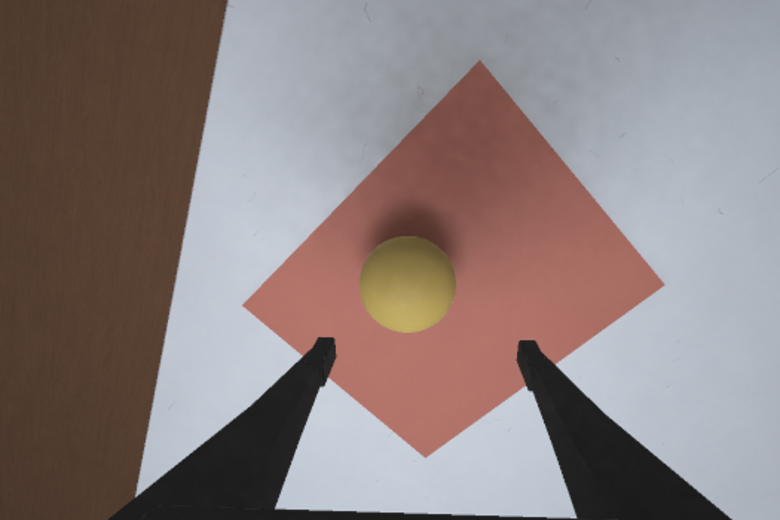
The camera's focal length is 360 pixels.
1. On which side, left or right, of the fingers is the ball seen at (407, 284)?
left
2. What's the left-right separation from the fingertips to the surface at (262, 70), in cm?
11.2 left
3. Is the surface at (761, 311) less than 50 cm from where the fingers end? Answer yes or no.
yes
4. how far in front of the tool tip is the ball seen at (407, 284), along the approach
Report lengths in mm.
61
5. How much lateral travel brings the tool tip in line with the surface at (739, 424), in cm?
28.0 right
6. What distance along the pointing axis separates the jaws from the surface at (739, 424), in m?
0.126
